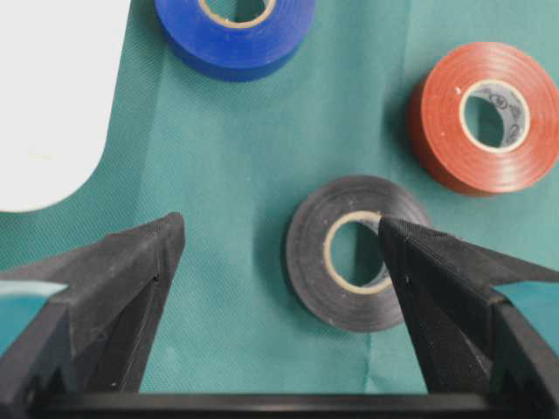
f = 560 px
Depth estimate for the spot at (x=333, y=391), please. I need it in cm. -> 25.2 centimeters
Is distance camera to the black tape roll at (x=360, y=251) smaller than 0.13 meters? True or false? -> false
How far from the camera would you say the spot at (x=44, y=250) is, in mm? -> 241 millimeters
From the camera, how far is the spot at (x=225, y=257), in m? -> 0.253 meters
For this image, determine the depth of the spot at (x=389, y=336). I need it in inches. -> 10.2 inches
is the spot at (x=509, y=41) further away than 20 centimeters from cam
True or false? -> true
